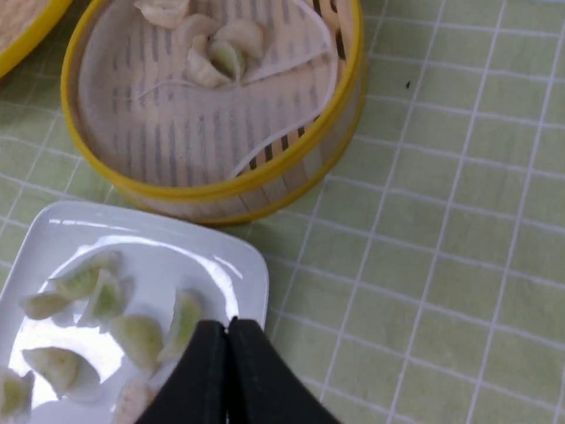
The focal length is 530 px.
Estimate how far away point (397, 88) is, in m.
0.45
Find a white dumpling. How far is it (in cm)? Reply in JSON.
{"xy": [135, 328], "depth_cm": 42.9}
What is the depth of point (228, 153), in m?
0.45
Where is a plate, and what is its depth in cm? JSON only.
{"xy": [177, 254], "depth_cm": 45.1}
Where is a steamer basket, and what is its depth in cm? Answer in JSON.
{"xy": [229, 202], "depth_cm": 41.1}
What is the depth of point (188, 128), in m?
0.47
